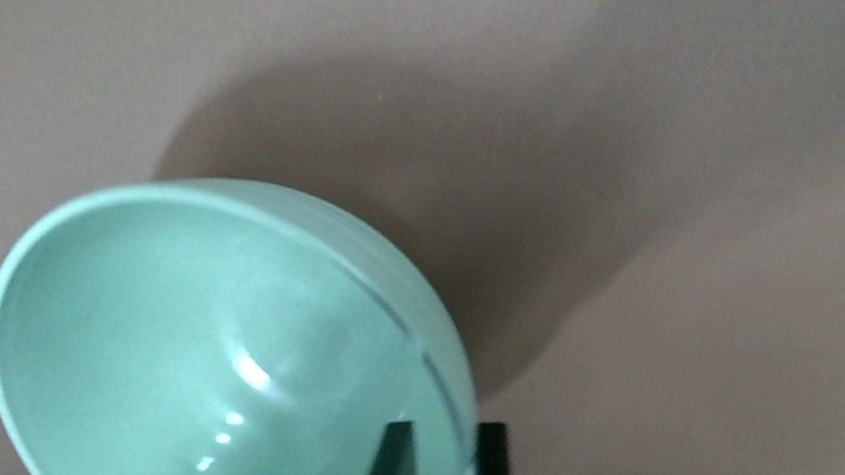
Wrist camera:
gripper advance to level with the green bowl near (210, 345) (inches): 1.0
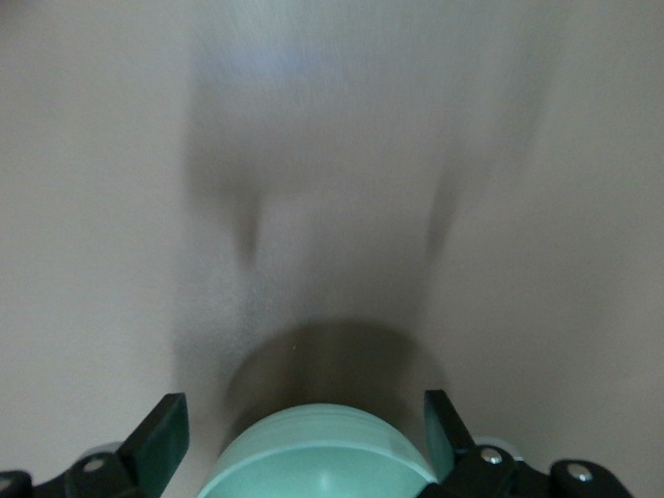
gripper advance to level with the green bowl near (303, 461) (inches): 2.2
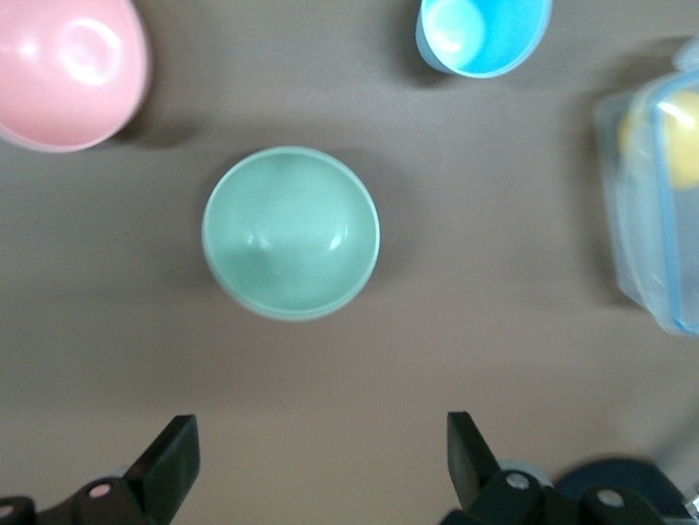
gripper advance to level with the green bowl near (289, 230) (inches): 8.3
